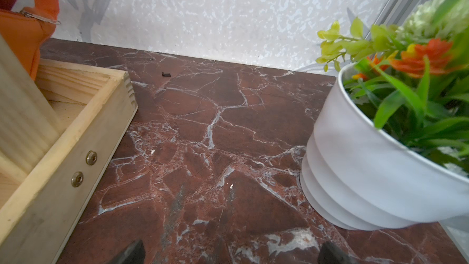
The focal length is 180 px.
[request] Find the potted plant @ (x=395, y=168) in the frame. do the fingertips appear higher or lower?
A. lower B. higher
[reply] A
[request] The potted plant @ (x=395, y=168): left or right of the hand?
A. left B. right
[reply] B
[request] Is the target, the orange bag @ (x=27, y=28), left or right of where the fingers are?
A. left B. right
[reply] A
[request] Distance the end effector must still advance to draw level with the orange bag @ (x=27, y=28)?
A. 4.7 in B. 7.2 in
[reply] A
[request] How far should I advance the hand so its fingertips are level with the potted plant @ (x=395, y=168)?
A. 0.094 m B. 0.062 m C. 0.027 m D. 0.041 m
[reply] C
